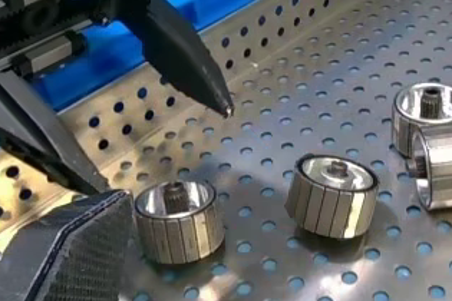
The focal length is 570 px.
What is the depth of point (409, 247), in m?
0.23
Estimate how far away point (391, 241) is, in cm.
23.3
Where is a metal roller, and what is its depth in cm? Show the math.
Pixel: (333, 191)
Edges: (291, 186), (373, 206)
Apparent span = sqrt((373 - 291)^2 + (206 - 186)^2) = 84 px
True span ≈ 3.3 cm
Distance = focal length * true span / apparent span = 570 * 3.3 / 84 = 22.4 cm
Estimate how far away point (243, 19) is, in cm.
32.1
